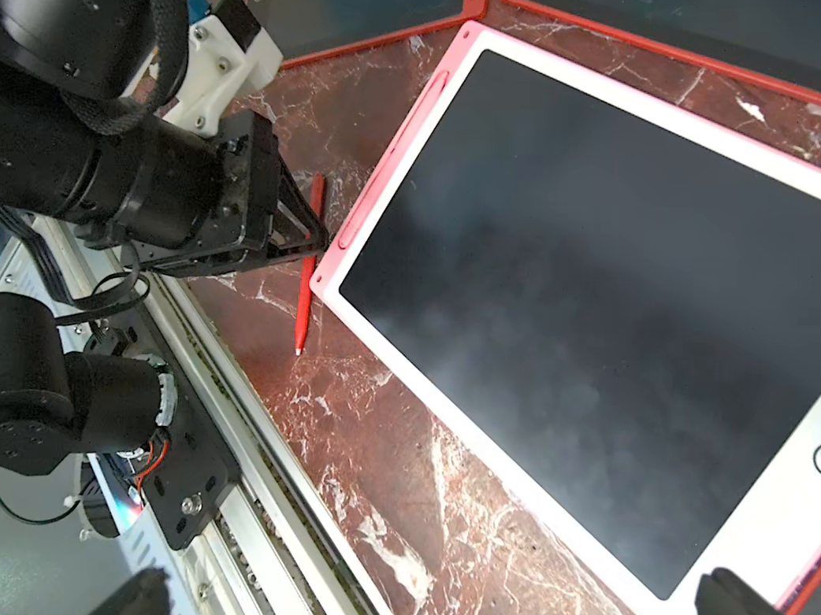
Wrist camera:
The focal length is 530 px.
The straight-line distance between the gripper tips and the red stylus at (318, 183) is 12 in.
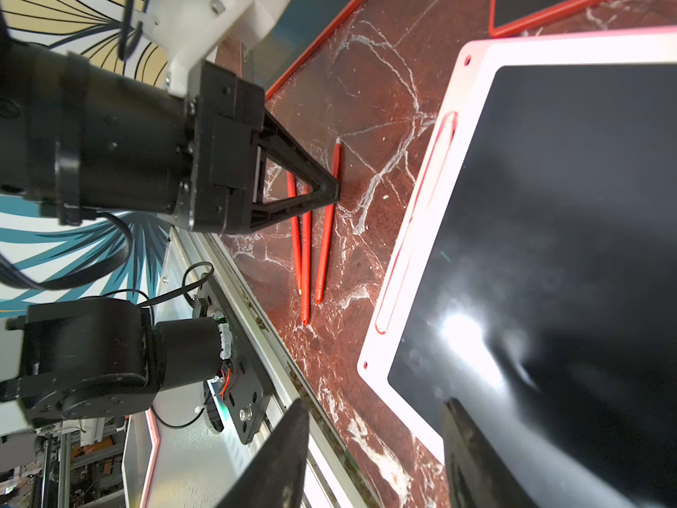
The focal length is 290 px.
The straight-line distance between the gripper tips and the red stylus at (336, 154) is 7 in.
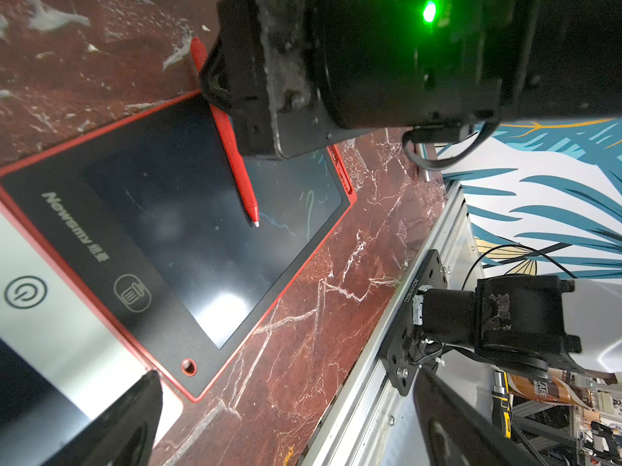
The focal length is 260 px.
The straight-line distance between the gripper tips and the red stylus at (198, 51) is 7 in.
